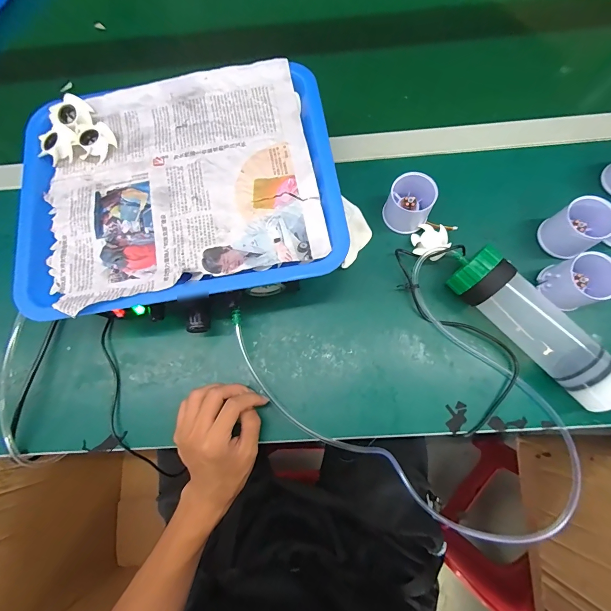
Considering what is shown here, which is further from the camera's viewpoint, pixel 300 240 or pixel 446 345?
pixel 446 345

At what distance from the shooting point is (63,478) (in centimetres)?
85.1

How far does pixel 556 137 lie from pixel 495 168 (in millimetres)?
89

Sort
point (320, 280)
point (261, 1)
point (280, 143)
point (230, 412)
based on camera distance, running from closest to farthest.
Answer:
1. point (230, 412)
2. point (280, 143)
3. point (320, 280)
4. point (261, 1)

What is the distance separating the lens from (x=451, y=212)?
42.8cm

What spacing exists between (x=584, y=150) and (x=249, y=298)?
18.71 inches

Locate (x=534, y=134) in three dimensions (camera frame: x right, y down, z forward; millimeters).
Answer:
(306, -229, 441)

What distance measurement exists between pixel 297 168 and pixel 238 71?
0.143 meters

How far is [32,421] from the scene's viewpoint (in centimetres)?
38.4

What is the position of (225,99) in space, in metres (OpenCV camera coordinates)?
(-0.091, -0.236, 0.373)

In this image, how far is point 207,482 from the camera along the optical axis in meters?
0.328

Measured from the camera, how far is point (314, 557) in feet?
1.430

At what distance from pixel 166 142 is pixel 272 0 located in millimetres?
578

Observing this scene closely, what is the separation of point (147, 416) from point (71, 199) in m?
0.255

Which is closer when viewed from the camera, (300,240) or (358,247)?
(300,240)

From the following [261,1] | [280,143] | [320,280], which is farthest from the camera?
[261,1]

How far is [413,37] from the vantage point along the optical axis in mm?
565

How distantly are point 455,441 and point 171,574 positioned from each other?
2.967 feet

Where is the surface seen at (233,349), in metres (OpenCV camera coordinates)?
(-0.086, 0.052, 0.398)

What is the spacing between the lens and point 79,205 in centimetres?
35.3

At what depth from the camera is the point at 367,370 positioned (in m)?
0.387

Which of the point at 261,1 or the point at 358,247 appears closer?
the point at 358,247

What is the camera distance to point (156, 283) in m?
0.324
